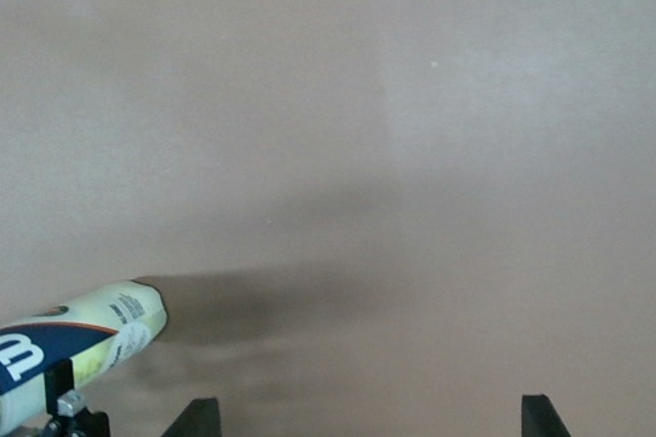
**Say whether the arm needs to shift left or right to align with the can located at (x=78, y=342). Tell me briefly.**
Left!

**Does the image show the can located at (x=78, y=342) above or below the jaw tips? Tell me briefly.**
In the image, the can located at (x=78, y=342) is above the jaw tips.

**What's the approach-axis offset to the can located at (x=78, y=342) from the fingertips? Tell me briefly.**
Something like 25.5 centimeters.

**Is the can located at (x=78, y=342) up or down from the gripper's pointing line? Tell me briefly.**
Move the gripper down.

